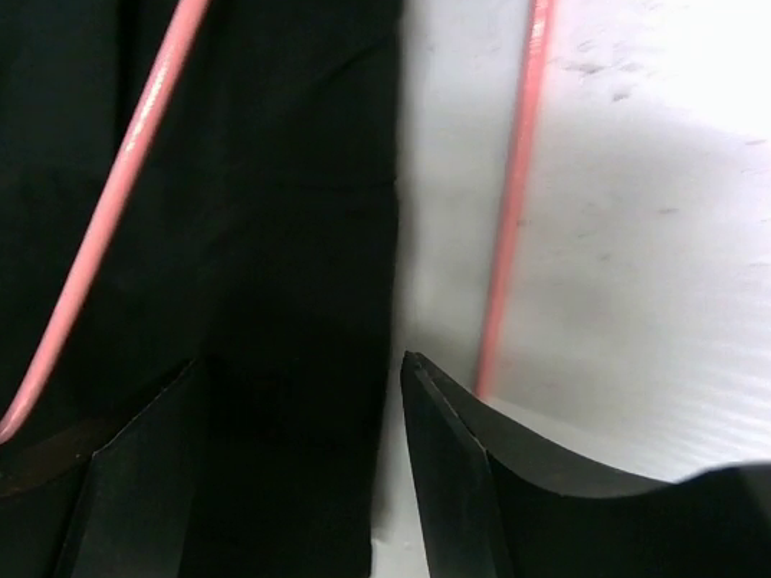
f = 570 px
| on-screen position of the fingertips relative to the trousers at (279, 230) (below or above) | Below. |
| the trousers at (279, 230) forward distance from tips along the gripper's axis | 0.7 inches. |
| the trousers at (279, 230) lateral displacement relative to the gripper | Left by 0.2 inches. |
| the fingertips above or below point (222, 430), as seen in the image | Above. |
